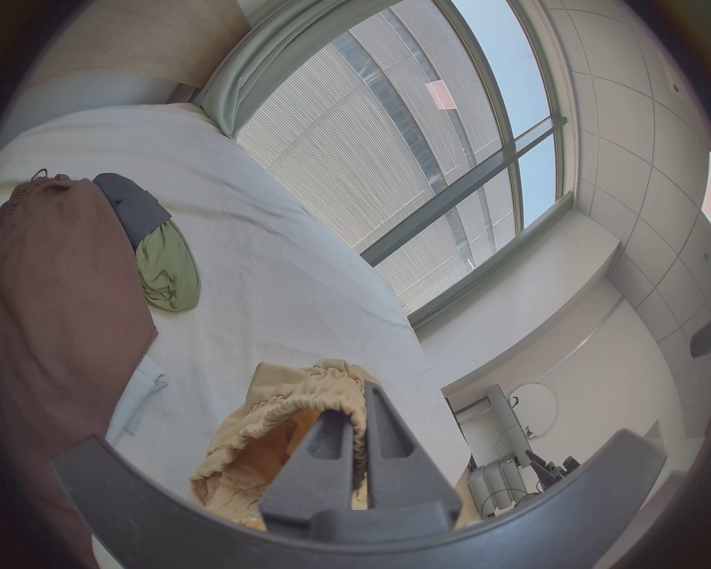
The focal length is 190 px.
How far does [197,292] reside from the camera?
24.4 cm

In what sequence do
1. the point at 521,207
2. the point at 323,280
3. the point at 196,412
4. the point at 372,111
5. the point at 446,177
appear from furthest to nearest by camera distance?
the point at 521,207
the point at 446,177
the point at 372,111
the point at 323,280
the point at 196,412

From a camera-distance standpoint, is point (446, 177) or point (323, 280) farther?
point (446, 177)

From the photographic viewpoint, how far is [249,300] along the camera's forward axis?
0.344 meters

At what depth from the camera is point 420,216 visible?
1.439 meters

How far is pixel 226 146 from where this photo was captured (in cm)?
62.4

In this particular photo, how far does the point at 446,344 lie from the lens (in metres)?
1.909

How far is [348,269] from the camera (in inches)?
39.28

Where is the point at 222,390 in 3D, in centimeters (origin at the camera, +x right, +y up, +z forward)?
(-18.0, -14.4, 20.9)

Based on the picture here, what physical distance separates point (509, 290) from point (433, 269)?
0.905 m

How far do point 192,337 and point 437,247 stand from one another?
5.980 ft

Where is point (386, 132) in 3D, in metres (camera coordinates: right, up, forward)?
(0.198, 0.973, 1.022)

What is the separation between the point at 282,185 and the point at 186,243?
865 millimetres

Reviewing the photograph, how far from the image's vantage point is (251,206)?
54.7 cm

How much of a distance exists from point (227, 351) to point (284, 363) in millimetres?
108

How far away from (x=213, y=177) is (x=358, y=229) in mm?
1147

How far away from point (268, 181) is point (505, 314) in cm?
229.7

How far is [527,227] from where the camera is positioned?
166.9 centimetres

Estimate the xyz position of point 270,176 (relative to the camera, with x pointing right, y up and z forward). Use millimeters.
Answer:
(-447, 576, 888)

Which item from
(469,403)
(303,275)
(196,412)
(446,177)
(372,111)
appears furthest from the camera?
(469,403)

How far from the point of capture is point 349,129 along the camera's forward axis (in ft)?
3.167

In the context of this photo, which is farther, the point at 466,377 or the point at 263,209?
the point at 466,377

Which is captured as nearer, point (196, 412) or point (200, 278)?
point (196, 412)
